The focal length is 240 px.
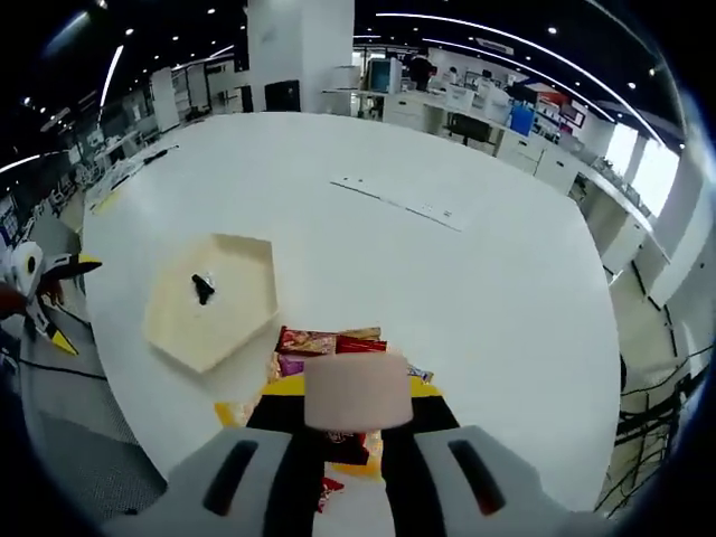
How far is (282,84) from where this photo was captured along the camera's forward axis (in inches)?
78.85

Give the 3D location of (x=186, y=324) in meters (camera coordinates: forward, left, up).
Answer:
(0.250, 0.223, -0.071)

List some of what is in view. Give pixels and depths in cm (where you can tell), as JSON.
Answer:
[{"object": "cream hexagonal tray", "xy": [229, 327], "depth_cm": 25.5}, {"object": "dark red snack packet", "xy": [345, 445]}]

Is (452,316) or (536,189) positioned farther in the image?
(536,189)

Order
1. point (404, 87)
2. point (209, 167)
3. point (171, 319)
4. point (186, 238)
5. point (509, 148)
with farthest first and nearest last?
point (404, 87)
point (509, 148)
point (209, 167)
point (186, 238)
point (171, 319)

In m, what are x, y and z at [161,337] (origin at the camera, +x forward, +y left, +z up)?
(0.227, 0.256, -0.087)

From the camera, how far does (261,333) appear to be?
0.26 metres

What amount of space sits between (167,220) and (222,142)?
21.83 inches

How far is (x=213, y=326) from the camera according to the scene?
254mm

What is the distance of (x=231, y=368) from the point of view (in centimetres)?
22.6

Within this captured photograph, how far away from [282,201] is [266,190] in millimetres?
70

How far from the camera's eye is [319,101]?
2.41 metres

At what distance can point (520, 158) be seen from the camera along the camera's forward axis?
153.8 cm

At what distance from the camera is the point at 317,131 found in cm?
77.6

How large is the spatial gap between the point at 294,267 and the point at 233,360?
0.15 m

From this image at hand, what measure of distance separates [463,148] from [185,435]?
107.6 cm

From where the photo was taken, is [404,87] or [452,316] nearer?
[452,316]

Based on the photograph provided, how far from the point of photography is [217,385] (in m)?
0.21
